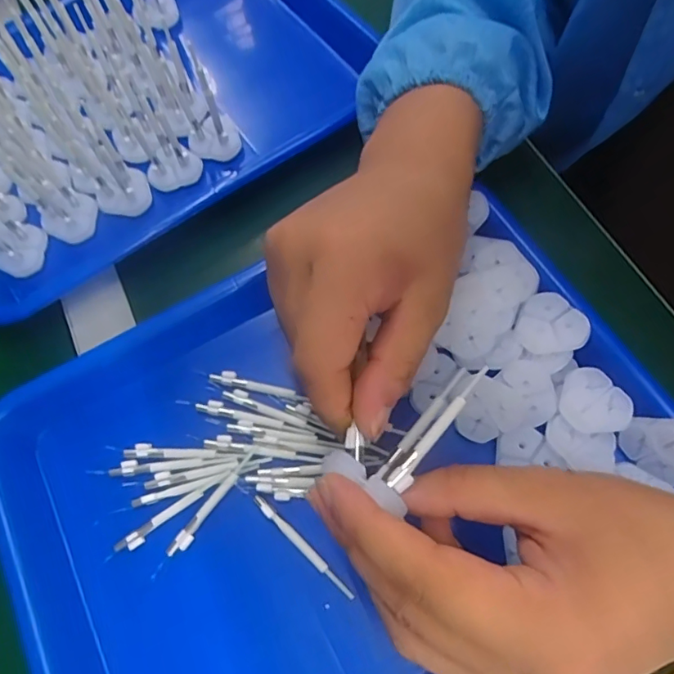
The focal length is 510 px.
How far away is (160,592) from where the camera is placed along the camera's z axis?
0.263 metres

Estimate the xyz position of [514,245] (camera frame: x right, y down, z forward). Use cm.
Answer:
(10.2, -5.3, 29.5)

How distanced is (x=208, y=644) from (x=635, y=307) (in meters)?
0.313

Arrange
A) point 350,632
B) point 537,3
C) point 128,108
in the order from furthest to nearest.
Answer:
1. point 128,108
2. point 537,3
3. point 350,632

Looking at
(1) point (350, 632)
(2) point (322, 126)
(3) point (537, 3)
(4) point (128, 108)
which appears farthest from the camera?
(4) point (128, 108)

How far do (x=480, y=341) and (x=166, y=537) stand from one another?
199mm

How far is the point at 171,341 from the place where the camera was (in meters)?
0.303

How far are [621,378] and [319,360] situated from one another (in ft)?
0.582

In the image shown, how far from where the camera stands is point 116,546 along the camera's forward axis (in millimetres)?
273

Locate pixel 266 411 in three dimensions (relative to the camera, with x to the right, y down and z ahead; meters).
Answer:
(-0.041, 0.043, 0.296)

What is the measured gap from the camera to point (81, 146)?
0.369 m

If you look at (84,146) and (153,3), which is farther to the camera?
(153,3)

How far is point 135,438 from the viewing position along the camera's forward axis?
0.294 metres

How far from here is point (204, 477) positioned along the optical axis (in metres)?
0.284

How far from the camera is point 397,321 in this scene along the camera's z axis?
8.38 inches

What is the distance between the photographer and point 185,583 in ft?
0.865

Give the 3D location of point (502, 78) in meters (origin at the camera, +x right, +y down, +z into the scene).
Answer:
(0.088, -0.137, 0.271)

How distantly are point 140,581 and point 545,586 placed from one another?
204 millimetres

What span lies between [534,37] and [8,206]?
350 millimetres

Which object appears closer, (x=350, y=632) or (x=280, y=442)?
(x=350, y=632)

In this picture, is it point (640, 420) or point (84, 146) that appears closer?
point (640, 420)

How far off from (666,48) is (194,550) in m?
0.340

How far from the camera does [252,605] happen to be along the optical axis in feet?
0.859
